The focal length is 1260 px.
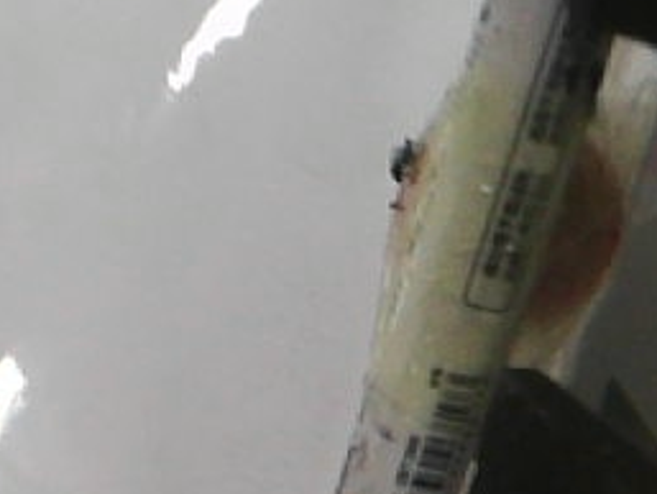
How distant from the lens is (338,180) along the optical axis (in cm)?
28.9

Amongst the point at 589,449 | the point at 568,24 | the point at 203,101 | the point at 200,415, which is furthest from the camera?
the point at 203,101

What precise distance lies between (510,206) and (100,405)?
12.4cm

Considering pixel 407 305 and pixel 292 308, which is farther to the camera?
pixel 292 308

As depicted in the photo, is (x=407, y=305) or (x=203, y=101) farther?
(x=203, y=101)

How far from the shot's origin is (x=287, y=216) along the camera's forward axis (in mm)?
281

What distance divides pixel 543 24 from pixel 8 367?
0.141 meters

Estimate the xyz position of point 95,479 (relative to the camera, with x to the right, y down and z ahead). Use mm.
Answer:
(-45, 45, 245)

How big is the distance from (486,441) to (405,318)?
0.143 ft

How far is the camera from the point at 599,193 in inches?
6.38

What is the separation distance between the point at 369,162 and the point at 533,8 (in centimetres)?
14.9

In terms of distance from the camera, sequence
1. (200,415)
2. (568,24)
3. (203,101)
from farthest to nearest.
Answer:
1. (203,101)
2. (200,415)
3. (568,24)

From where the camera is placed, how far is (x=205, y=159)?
27.8cm

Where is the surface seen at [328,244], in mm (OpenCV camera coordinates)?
(0, -1, 283)

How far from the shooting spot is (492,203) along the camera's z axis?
0.498 ft

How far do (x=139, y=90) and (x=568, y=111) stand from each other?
148 mm

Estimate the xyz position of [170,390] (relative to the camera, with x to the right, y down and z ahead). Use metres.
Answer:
(-0.032, 0.029, 0.257)

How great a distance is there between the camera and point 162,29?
0.933 ft

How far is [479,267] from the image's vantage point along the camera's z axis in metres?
0.153

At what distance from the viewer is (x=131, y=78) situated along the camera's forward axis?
0.277 m

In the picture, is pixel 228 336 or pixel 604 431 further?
pixel 228 336

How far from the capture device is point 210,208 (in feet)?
0.900
